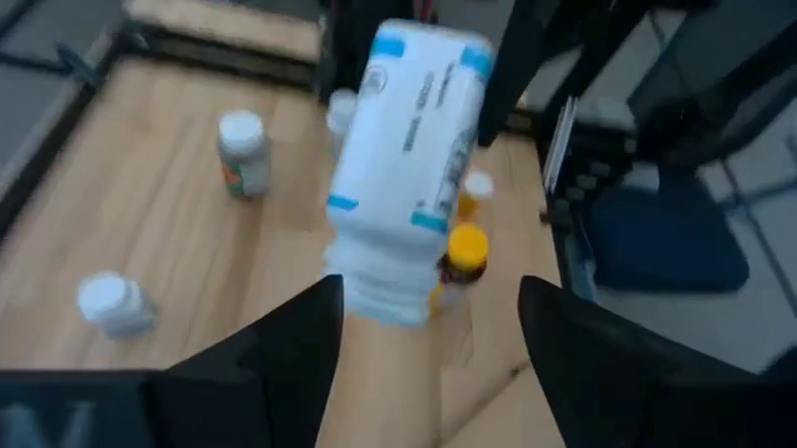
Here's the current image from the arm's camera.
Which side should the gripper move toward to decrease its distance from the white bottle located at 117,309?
left
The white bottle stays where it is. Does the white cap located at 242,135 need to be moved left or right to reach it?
left
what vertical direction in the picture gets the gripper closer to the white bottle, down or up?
down
